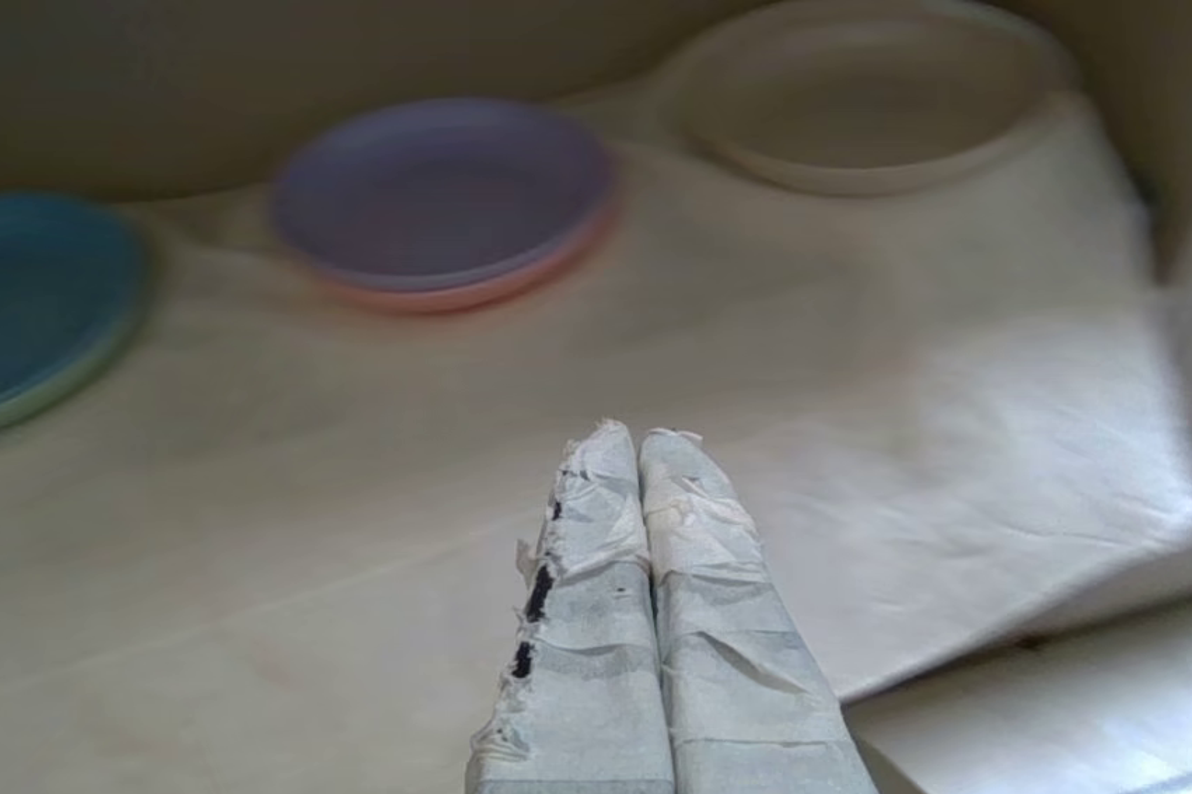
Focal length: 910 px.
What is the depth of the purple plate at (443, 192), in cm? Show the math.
True size ~ 20.0 cm
Endpoints: (274, 223), (610, 162)
Apparent size = sqrt((610 - 274)**2 + (223 - 162)**2) = 341 px
Distance = focal length * true size / apparent size = 910 * 20.0 / 341 = 53.4 cm
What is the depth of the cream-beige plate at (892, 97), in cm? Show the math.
True size ~ 23.9 cm
Endpoints: (661, 97), (1062, 97)
Apparent size = 1062 - 661 = 401 px
Distance = focal length * true size / apparent size = 910 * 23.9 / 401 = 54.2 cm
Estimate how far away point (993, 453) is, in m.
0.52
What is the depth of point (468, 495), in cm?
46.4
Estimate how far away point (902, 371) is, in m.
0.50
